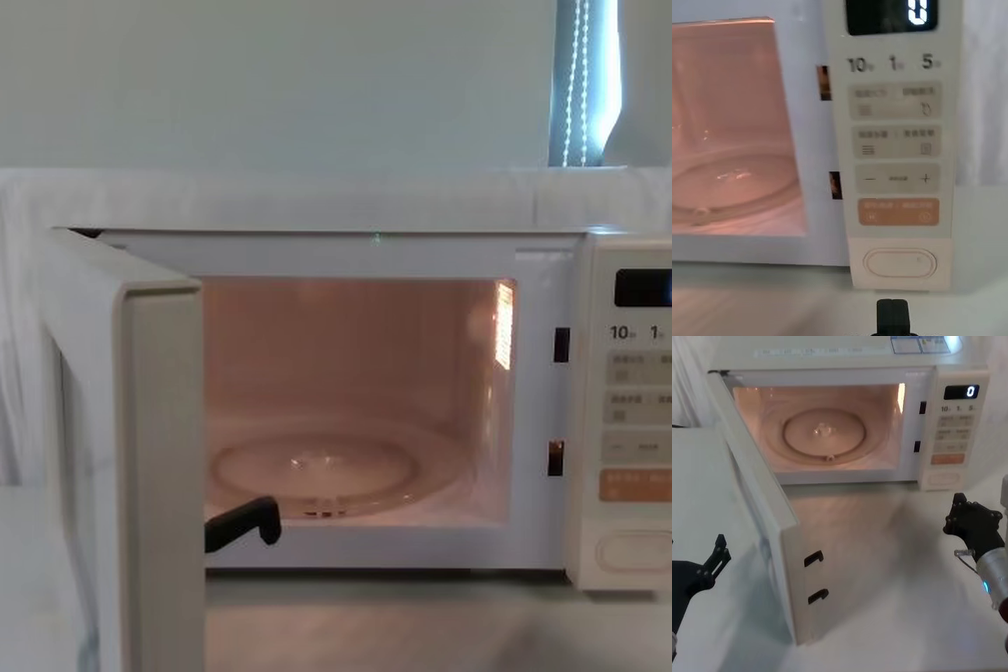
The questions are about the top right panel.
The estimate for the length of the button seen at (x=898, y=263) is 6.0 cm.
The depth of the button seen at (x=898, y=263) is 27.2 cm.
